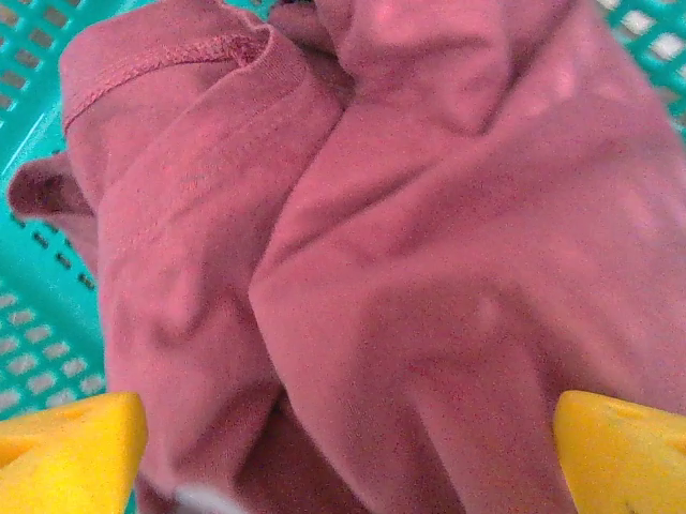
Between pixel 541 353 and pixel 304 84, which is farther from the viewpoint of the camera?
pixel 304 84

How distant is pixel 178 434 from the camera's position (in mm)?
113

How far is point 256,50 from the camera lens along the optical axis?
0.411 ft

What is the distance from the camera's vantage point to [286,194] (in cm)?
13.3

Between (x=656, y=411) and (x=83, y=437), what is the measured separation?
0.346 ft

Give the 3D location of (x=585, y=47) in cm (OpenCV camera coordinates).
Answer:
(6.2, -5.4, 10.8)

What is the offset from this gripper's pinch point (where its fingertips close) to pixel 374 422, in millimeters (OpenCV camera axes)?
(6, 6, 10)

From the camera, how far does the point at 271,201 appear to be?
5.17 inches

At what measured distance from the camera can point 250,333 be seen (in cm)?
12.7

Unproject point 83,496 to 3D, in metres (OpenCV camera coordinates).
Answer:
(-0.047, 0.043, 0.073)

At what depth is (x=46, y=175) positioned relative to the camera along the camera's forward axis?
160 millimetres

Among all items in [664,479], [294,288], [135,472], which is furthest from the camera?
[294,288]

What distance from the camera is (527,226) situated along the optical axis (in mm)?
99

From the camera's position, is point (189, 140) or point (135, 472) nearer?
point (135, 472)

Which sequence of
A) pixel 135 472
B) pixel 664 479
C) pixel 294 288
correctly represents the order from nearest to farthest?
pixel 664 479 < pixel 135 472 < pixel 294 288

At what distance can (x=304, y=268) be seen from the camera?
0.375 feet

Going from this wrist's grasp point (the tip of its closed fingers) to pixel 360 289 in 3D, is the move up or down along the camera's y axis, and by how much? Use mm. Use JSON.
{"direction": "up", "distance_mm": 26}

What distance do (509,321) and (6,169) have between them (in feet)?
0.72

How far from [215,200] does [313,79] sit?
5.0 centimetres

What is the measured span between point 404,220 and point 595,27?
72 mm

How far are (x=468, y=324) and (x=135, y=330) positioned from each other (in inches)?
3.84

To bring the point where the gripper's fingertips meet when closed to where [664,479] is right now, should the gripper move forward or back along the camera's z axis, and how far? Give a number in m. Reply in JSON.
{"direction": "back", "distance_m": 0.031}

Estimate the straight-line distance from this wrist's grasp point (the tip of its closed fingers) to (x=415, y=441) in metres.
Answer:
0.02

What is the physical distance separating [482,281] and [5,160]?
8.38 inches

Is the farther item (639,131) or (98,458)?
(639,131)

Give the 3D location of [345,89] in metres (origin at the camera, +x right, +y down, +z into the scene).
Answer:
(-0.001, -0.056, 0.143)

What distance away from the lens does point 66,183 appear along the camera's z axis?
0.16 metres
